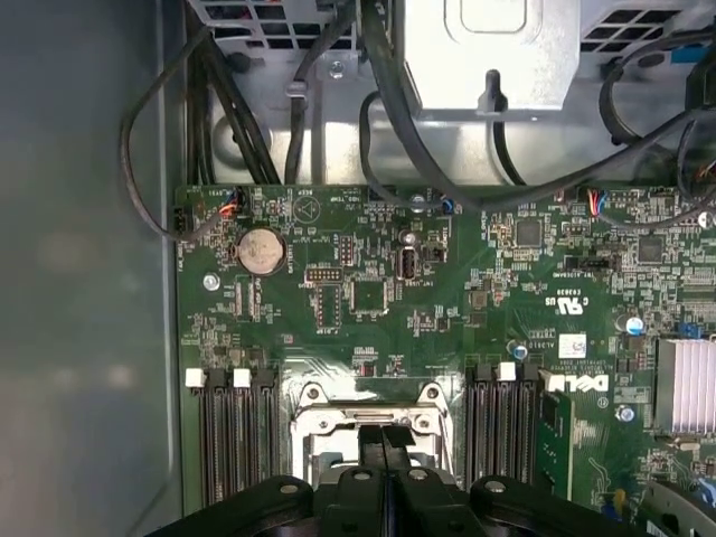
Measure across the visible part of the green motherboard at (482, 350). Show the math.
Actual size ~ 22.9 cm
Endpoints: (179, 348), (657, 352)
Apparent size = sqrt((657 - 179)**2 + (352 - 348)**2) = 478 px
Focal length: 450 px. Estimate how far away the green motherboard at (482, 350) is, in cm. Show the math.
Distance = focal length * actual size / apparent size = 450 * 22.9 / 478 = 21.6 cm
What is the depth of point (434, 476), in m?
0.11
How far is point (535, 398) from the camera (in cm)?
20.7
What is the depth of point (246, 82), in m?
0.22
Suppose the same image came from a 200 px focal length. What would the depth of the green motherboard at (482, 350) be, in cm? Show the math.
Distance = focal length * actual size / apparent size = 200 * 22.9 / 478 = 9.6 cm
